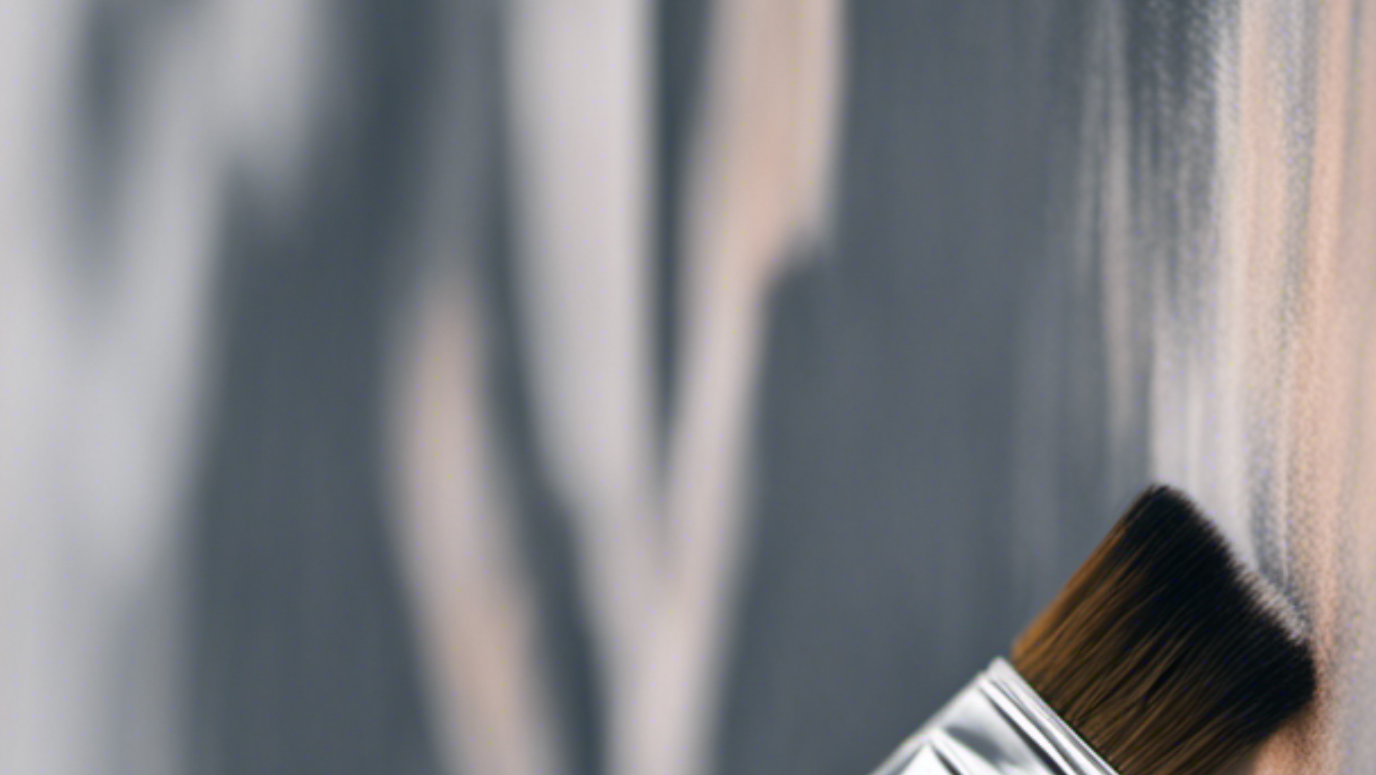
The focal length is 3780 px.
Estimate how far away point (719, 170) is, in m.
0.66
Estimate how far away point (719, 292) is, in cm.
65.9
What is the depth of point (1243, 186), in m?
0.50
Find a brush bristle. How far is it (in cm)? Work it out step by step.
Pixel: (1167, 651)
Edges: (1115, 525), (1216, 773)
Size in pixels = sqrt((1216 - 1115)^2 + (773 - 525)^2) = 268 px
Physical size: about 3.5 cm
Depth = focal length * physical size / size in pixels = 3780 * 3.5 / 268 = 49.4 cm
